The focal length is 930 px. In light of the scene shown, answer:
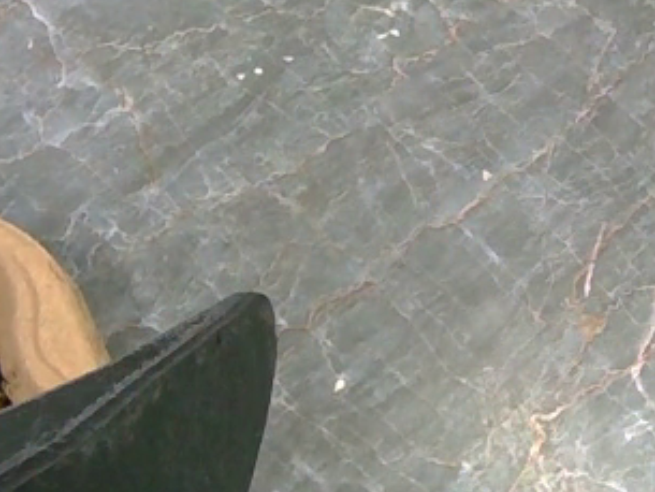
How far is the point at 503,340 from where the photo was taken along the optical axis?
14.90 inches

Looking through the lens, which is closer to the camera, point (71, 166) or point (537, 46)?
point (71, 166)

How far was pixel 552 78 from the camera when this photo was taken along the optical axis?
0.408 meters

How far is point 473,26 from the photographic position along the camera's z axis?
411mm

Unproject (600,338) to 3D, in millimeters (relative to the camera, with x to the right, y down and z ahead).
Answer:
(115, 40, 381)

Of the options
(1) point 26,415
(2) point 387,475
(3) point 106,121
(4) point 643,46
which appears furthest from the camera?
(4) point 643,46

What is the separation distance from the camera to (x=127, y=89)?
39.0 cm

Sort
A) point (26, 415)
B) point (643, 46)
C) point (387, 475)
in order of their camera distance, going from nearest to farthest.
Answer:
point (26, 415), point (387, 475), point (643, 46)

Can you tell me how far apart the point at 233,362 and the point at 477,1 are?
1.036ft

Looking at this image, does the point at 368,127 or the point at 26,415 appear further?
the point at 368,127

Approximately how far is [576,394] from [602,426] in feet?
0.056

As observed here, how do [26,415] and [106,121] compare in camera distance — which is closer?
[26,415]

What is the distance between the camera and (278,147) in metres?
0.390

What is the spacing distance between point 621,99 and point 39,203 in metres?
0.244

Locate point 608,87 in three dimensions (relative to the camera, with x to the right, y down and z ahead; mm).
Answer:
(129, -73, 409)

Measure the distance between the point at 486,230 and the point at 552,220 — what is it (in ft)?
0.100

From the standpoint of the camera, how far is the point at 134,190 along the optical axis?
1.251 ft

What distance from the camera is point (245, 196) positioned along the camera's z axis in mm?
384

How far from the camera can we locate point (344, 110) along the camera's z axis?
39.6 cm

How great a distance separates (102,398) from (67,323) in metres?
0.188

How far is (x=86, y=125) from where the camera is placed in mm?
386

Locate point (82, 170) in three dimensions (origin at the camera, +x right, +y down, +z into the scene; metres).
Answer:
(-0.089, -0.029, 0.382)

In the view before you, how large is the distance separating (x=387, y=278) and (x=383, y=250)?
1.2 centimetres
